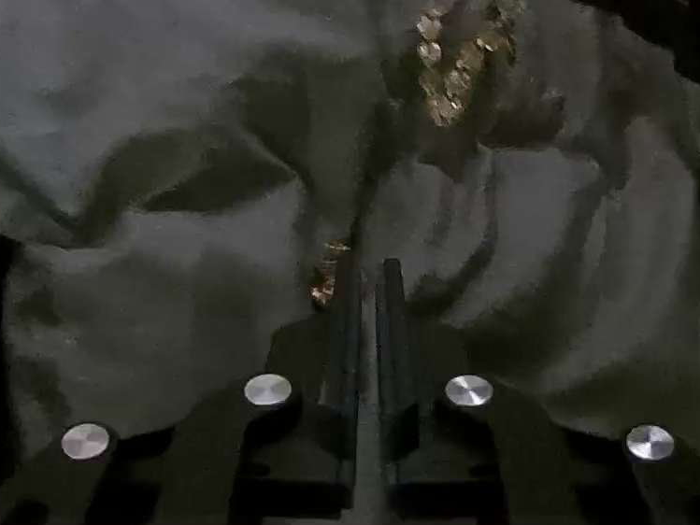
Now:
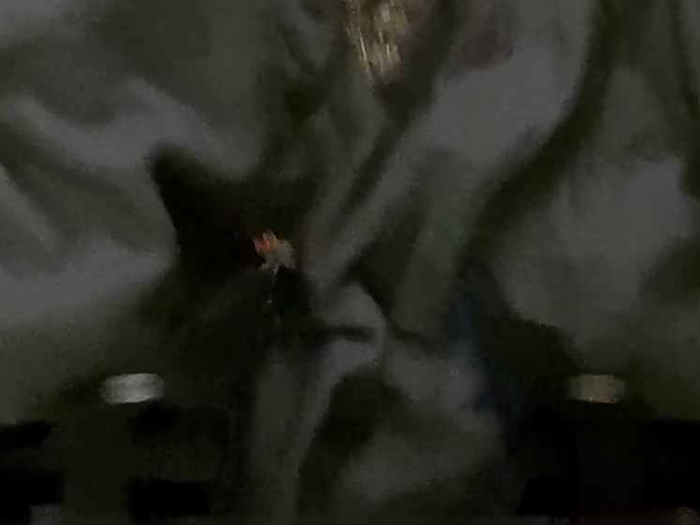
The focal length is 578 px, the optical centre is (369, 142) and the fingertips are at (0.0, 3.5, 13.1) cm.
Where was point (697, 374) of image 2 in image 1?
[694, 359]
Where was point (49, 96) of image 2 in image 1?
[190, 162]
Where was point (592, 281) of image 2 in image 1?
[611, 290]
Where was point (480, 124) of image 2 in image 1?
[525, 168]
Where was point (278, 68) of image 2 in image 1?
[366, 132]
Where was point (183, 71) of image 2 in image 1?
[293, 139]
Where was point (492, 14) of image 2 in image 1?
[533, 77]
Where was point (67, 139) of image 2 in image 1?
[204, 193]
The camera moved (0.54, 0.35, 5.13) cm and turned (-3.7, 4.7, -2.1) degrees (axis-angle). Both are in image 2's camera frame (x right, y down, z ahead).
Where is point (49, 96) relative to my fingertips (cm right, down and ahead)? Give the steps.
Same point in image 1: (190, 162)
Lens distortion: too large to triangulate
Depth by eye: about 11.2 cm
Right of the camera: about -7.0 cm
Down from the camera: about -1.0 cm
From the fingertips = (right, down, depth) - fingertips = (-7.0, -1.0, 11.2) - (0.0, 3.5, 13.1) = (-7.0, -4.5, -1.9) cm
Between the fingers? no
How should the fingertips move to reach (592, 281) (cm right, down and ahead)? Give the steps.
Same point in image 1: (611, 290)
Lens distortion: too large to triangulate
Depth by eye: about 15.7 cm
Right of the camera: about 6.6 cm
Down from the camera: about 4.1 cm
From the fingertips = (right, down, depth) - fingertips = (6.6, 4.1, 15.7) - (0.0, 3.5, 13.1) = (6.6, 0.6, 2.6) cm
Between the fingers? no
